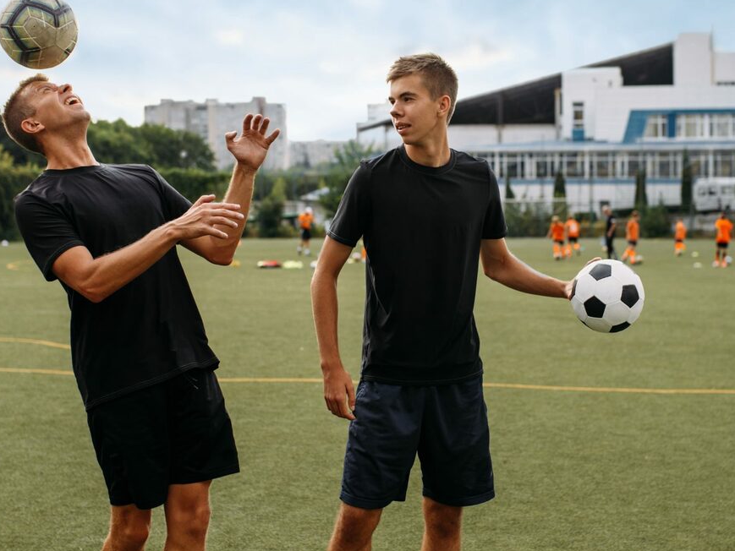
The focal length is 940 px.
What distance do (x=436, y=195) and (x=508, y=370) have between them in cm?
628

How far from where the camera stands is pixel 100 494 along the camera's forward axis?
5.59 meters

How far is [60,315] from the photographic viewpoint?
1423 cm

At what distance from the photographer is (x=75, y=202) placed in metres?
3.22

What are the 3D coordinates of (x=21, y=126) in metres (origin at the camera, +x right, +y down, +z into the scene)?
(-1.21, -0.52, 3.35)

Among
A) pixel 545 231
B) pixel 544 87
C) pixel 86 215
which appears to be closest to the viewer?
pixel 86 215

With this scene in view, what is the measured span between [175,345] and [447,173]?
114 centimetres

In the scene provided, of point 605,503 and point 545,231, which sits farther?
point 545,231

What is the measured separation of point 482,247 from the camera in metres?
3.73

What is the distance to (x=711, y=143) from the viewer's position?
66.2 metres

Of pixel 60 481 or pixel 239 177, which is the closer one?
pixel 239 177

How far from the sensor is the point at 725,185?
62108 mm

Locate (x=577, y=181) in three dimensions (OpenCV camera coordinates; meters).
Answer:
(15.32, -6.89, 67.61)

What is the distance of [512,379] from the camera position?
8.96m

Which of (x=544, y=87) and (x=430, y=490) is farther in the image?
(x=544, y=87)

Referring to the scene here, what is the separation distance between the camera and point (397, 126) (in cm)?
330

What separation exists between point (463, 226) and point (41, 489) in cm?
350

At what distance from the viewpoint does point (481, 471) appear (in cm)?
340

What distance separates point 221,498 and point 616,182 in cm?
6462

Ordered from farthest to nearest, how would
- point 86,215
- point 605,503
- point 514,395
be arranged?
point 514,395 → point 605,503 → point 86,215

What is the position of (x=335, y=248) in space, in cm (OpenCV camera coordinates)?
(-11, -10, 337)

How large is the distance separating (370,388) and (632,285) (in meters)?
1.33

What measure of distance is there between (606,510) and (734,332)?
7714 mm
